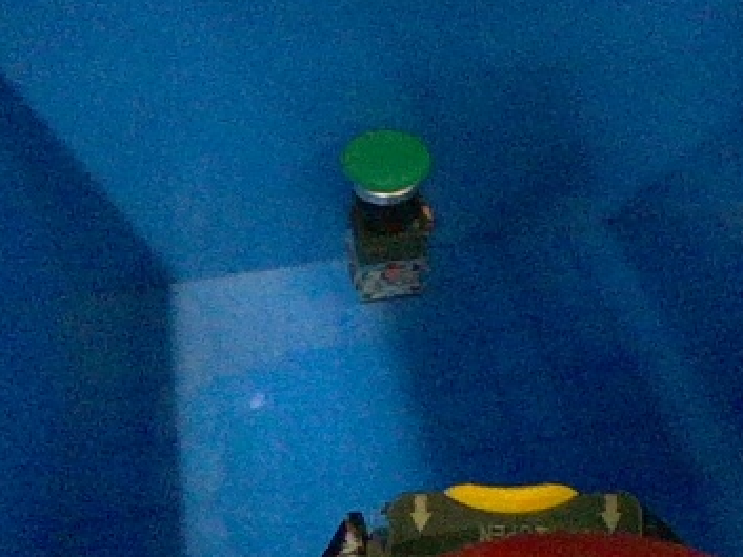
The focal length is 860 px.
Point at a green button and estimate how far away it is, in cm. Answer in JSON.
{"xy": [386, 162], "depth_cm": 35.8}
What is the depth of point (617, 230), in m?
0.44
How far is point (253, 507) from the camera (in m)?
0.34
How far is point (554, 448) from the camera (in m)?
0.36
